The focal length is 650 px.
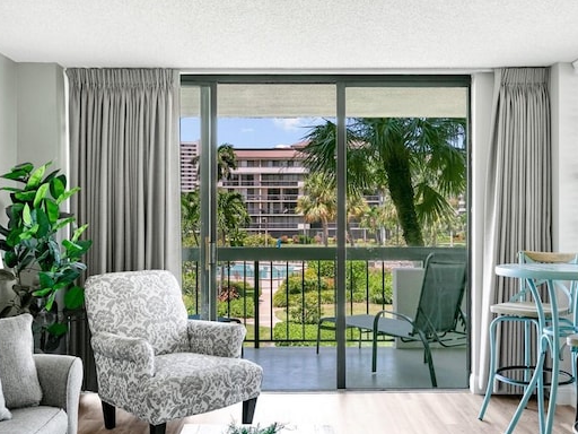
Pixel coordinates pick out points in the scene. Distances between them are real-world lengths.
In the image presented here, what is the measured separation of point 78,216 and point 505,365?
328cm

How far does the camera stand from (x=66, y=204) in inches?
185

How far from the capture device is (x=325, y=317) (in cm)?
504

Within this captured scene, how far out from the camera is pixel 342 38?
3.92 metres

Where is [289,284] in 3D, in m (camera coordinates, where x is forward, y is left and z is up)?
(5.24, 0.00, -0.55)

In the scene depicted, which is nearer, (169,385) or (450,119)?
(169,385)

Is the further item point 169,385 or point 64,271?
point 64,271

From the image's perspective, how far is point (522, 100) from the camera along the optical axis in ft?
15.4

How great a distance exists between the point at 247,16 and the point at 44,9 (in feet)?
3.49

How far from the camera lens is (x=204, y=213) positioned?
488 cm

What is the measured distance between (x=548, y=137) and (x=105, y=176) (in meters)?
3.21

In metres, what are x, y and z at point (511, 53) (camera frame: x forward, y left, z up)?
(4.28, -1.48, 1.08)

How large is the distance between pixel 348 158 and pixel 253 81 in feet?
3.02

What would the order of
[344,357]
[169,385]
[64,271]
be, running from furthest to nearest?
1. [344,357]
2. [64,271]
3. [169,385]

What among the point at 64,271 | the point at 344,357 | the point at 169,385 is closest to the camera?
the point at 169,385

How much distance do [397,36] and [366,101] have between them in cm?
104

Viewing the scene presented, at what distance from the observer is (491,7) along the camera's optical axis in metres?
3.34

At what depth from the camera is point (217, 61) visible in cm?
451

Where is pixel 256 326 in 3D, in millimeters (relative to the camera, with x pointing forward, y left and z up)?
(5354, 267, -903)

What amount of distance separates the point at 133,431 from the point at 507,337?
2680 millimetres

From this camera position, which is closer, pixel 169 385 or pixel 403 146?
pixel 169 385

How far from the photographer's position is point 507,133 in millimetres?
4670

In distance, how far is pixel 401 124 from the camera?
16.0 ft
